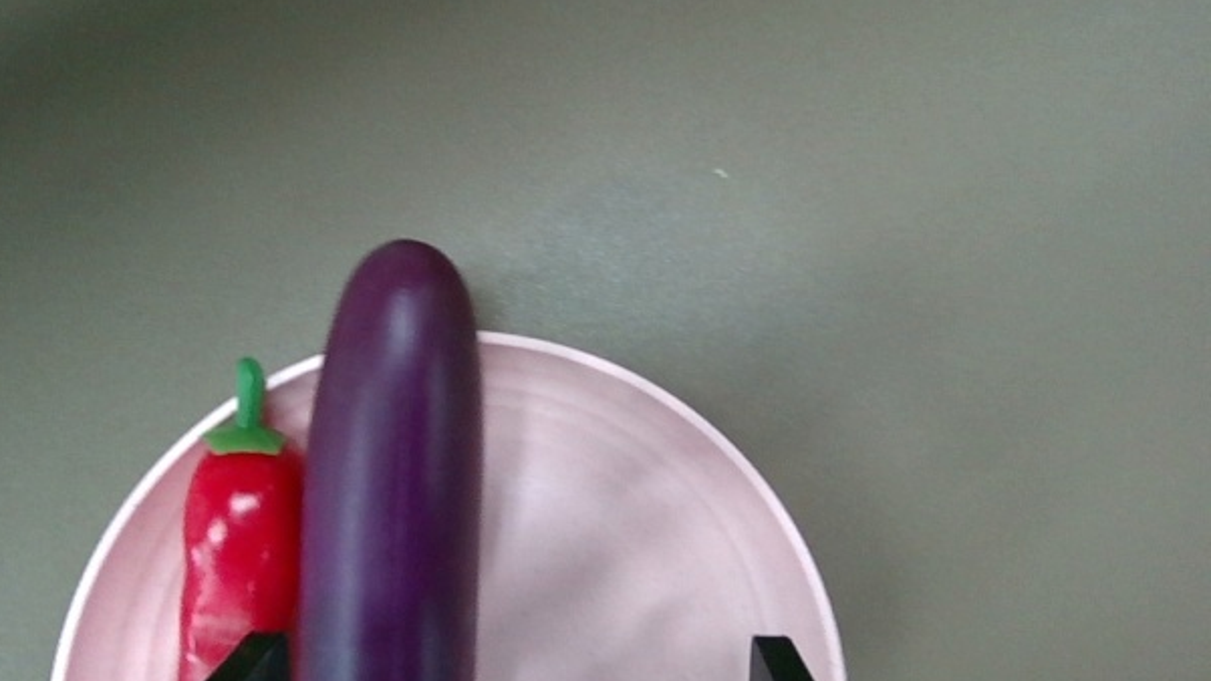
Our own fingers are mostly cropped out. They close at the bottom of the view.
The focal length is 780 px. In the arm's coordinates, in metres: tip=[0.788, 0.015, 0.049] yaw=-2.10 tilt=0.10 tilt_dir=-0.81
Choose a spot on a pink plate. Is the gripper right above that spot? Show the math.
Pink plate: at (607, 589)
Where the gripper would land: (530, 584)
Gap right in the image ≈ 0.021 m
Gap up in the image ≈ -0.002 m
Image right, in the arm's axes = (cos(yaw), sin(yaw)) = (cos(-2.10), sin(-2.10)) = (-0.505, -0.863)
Image up, in the arm's axes = (-sin(yaw), cos(yaw)) = (0.863, -0.505)
Move = gap right · image right + gap up · image up = 0.021 · (-0.505, -0.863) + (-0.002) · (0.863, -0.505) = (-0.012, -0.017) m
New position = tip + move = (0.788, 0.015) + (-0.012, -0.017) = (0.776, -0.002) m
Length of the move = √((-0.012)² + (-0.017)²) = 0.021 m
Lined up (within 0.02 m)? 0.021 ≥ 0.02, so no
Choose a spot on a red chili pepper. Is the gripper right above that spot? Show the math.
Red chili pepper: at (240, 551)
Where the gripper would land: (530, 584)
Gap right in the image ≈ -0.066 m
Gap up in the image ≈ 0.018 m
Image right, in the arm's axes = (cos(yaw), sin(yaw)) = (cos(-2.10), sin(-2.10)) = (-0.505, -0.863)
Image up, in the arm's axes = (-sin(yaw), cos(yaw)) = (0.863, -0.505)
Move = gap right · image right + gap up · image up = -0.066 · (-0.505, -0.863) + 0.018 · (0.863, -0.505) = (0.049, 0.048) m
New position = tip + move = (0.788, 0.015) + (0.049, 0.048) = (0.837, 0.063) m
Length of the move = √(0.049² + 0.048²) = 0.069 m
Lined up (within 0.02 m)? 0.069 ≥ 0.02, so no
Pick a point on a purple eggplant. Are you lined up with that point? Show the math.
Purple eggplant: at (391, 551)
Where the gripper would land: (530, 584)
Gap right in the image ≈ -0.027 m
Gap up in the image ≈ 0.021 m
Image right, in the arm's axes = (cos(yaw), sin(yaw)) = (cos(-2.10), sin(-2.10)) = (-0.505, -0.863)
Image up, in the arm's axes = (-sin(yaw), cos(yaw)) = (0.863, -0.505)
Move = gap right · image right + gap up · image up = -0.027 · (-0.505, -0.863) + 0.021 · (0.863, -0.505) = (0.032, 0.013) m
New position = tip + move = (0.788, 0.015) + (0.032, 0.013) = (0.820, 0.028) m
Length of the move = √(0.032² + 0.013²) = 0.035 m
Lined up (within 0.02 m)? 0.035 ≥ 0.02, so no
